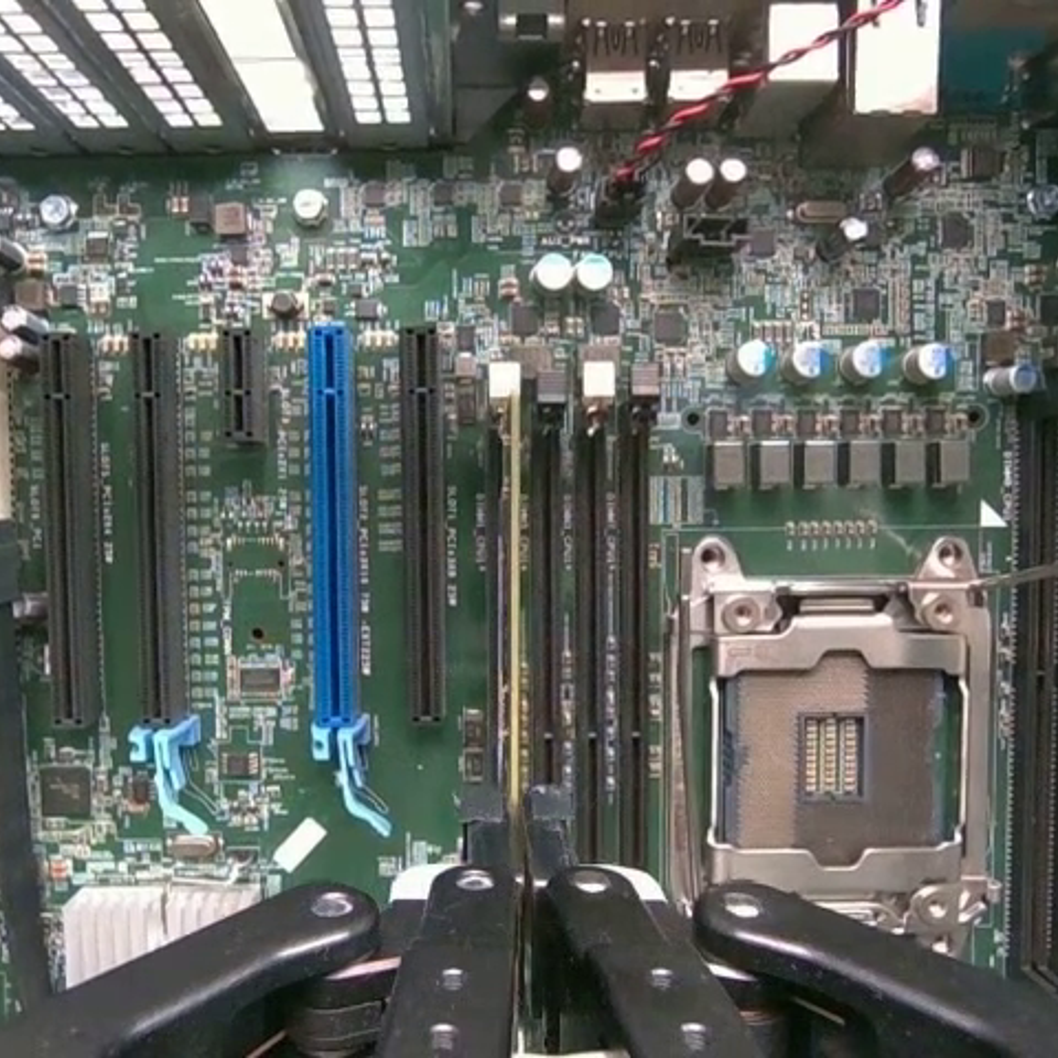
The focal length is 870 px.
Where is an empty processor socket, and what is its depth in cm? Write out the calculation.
Location: (834, 741)
Edge pixels: (710, 742), (992, 742)
Apparent size = 992 − 710 = 282 px
True size ≈ 6.8 cm
Depth = focal length × true size ÷ apparent size = 870 × 6.8 ÷ 282 = 21.0 cm
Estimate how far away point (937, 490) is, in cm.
20.4
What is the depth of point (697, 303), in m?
0.202
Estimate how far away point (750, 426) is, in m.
0.203
